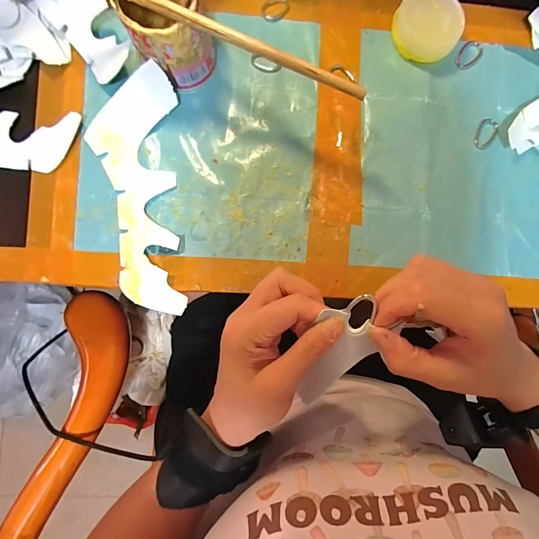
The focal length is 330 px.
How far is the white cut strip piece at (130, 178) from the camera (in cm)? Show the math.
Edges: (151, 60), (164, 313)
Real span ~ 23.2 cm
Apparent span = sqrt((164 - 151)**2 + (313 - 60)**2) = 253 px
Distance = focal length * real span / apparent span = 330 * 23.2 / 253 = 30.3 cm
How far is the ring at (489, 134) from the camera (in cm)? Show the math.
Edges: (493, 120), (477, 148)
Real span ~ 3.4 cm
Apparent span = sqrt((493 - 477)**2 + (148 - 120)**2) = 32 px
Distance = focal length * real span / apparent span = 330 * 3.4 / 32 = 35.1 cm
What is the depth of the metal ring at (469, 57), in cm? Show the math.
Edges: (456, 55), (482, 55)
Real span ~ 2.8 cm
Apparent span = 482 - 456 = 26 px
Distance = focal length * real span / apparent span = 330 * 2.8 / 26 = 35.5 cm
